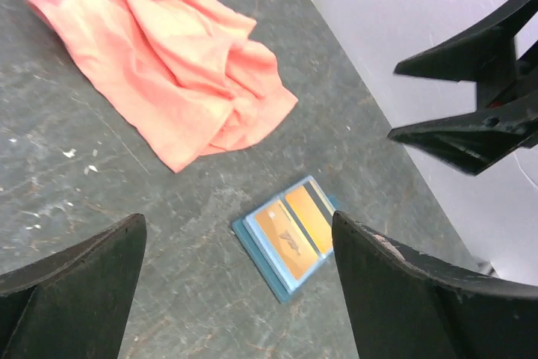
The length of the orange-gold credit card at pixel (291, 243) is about 0.087 meters.
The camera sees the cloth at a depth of 0.363 meters.
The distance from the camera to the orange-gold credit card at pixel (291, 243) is 0.375 meters.
